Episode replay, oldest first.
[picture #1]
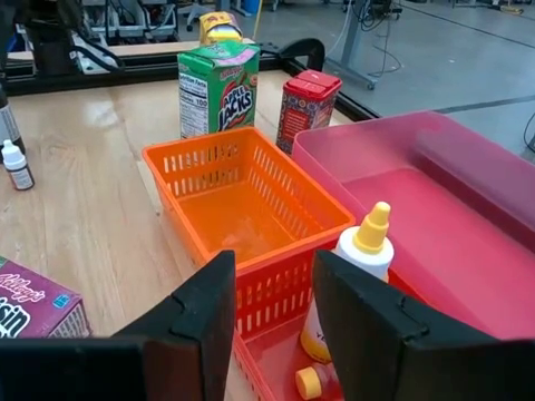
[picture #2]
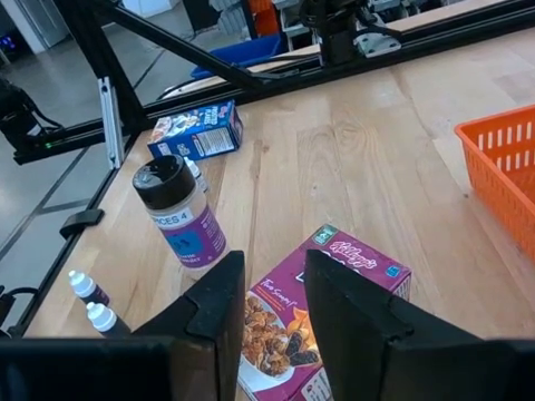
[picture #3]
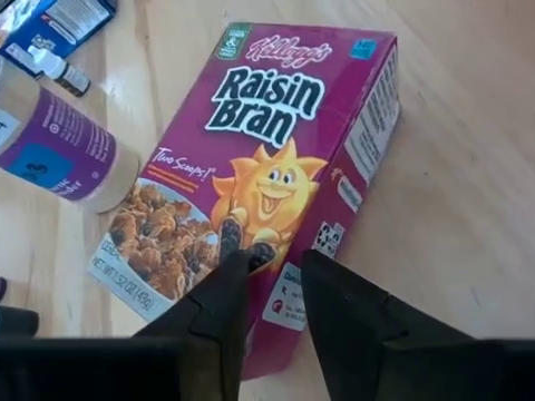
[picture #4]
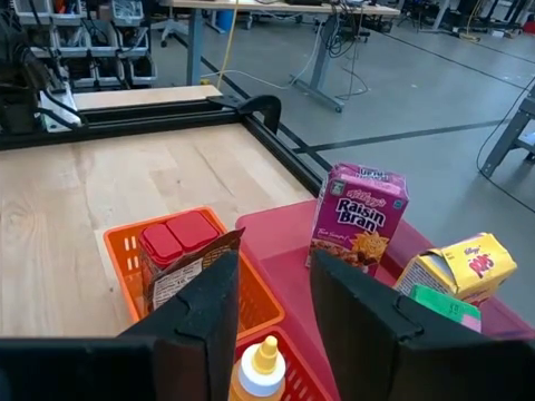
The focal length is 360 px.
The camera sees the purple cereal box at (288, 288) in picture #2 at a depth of 24.2 cm.
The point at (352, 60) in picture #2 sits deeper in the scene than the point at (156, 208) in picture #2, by 28.3 cm.
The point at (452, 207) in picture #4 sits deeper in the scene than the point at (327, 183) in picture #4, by 179.5 cm.
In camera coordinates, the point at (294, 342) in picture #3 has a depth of 12.5 cm.
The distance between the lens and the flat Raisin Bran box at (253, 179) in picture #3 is 11.7 cm.
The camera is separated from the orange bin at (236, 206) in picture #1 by 34.1 cm.
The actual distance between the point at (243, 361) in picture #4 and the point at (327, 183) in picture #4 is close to 19.4 cm.
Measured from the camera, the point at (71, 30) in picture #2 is 51.6 cm away.
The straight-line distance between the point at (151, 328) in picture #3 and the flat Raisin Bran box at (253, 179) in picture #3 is 6.5 cm.
